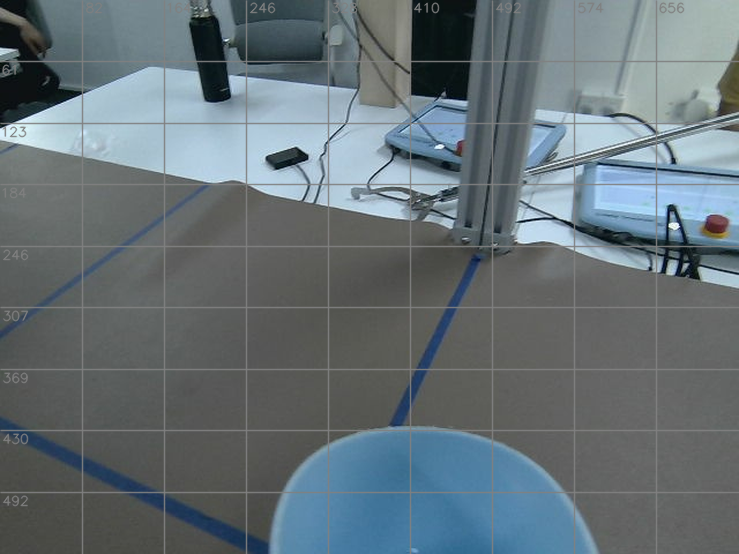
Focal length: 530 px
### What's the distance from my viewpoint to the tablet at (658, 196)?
815 millimetres

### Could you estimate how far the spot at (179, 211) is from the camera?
703 millimetres

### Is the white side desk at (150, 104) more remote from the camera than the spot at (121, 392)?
yes

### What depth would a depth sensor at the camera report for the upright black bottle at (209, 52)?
1127 millimetres

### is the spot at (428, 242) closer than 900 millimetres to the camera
yes

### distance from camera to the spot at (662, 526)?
350 millimetres

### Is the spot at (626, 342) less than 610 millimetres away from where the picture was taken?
yes

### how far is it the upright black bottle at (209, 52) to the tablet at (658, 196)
913 millimetres

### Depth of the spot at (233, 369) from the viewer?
476 millimetres

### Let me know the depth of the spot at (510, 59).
491 millimetres

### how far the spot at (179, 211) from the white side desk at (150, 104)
626 millimetres

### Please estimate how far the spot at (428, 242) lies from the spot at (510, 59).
216 millimetres

